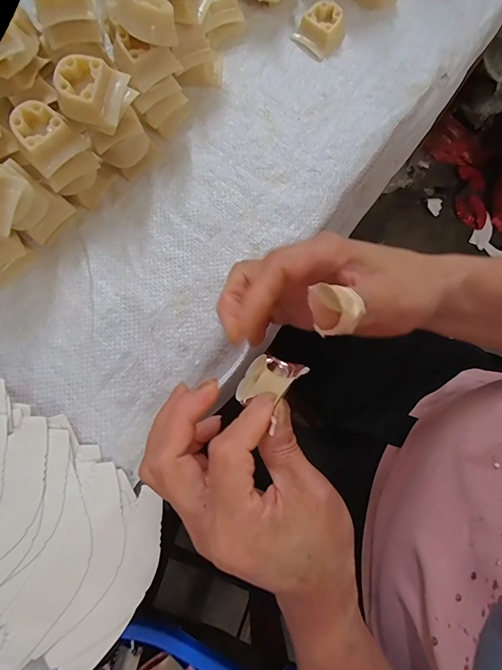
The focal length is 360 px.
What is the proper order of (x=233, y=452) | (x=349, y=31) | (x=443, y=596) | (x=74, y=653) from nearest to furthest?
(x=233, y=452), (x=443, y=596), (x=74, y=653), (x=349, y=31)

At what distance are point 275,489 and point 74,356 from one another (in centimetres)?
17.9

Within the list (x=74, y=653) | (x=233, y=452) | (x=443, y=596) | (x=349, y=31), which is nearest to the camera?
(x=233, y=452)

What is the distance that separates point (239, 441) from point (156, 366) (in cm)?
12.5

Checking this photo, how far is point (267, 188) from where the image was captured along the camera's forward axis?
0.984 ft

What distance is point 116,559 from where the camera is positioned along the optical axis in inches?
9.39

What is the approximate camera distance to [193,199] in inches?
11.73

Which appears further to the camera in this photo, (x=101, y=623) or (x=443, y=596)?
(x=101, y=623)

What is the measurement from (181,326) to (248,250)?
0.08 meters

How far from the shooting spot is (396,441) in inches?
12.42

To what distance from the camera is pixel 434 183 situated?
110.0cm

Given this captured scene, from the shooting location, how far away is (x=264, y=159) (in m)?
0.31

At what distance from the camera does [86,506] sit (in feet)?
0.78

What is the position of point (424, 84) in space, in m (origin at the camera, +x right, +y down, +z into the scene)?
(0.157, -0.226, 0.323)

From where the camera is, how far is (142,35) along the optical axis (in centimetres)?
24.4

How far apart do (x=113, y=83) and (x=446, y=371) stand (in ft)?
1.24

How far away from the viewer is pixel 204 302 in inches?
10.94

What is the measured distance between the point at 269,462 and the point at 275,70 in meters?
0.34

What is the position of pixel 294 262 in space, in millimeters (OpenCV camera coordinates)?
(21, -36, 177)

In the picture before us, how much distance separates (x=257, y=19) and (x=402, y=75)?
0.14m

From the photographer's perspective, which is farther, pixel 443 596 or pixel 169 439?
pixel 443 596

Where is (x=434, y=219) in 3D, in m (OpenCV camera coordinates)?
(0.551, -0.347, 1.076)

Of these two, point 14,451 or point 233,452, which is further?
point 14,451
